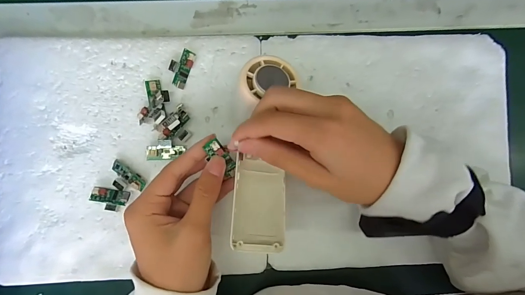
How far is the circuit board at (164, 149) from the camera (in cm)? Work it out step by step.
Edge pixels: (146, 149), (186, 149)
Actual size ≈ 4.1 cm
Size in pixels = 186 - 146 = 40 px
Focal length ≈ 290 px
Distance from the camera = focal length · actual size / size in pixels = 290 · 4.1 / 40 = 29.7 cm
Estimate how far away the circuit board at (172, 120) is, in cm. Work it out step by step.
Edge pixels: (181, 103), (181, 140)
Actual size ≈ 3.8 cm
Size in pixels = 140 - 103 = 37 px
Distance from the camera = focal length · actual size / size in pixels = 290 · 3.8 / 37 = 29.8 cm
